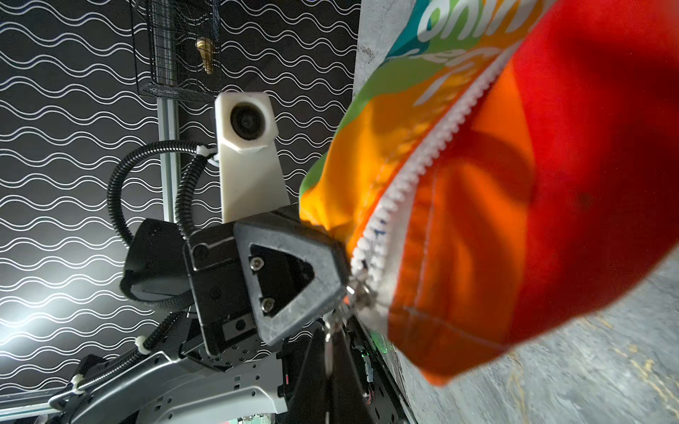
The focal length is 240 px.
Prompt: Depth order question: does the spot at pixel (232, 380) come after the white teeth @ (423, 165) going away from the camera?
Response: Yes

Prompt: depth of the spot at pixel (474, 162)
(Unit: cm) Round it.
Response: Around 6 cm

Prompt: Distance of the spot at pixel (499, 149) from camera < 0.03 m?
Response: No

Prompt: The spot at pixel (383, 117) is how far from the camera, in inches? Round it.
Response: Around 3 in

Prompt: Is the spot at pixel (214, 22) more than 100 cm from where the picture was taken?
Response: No

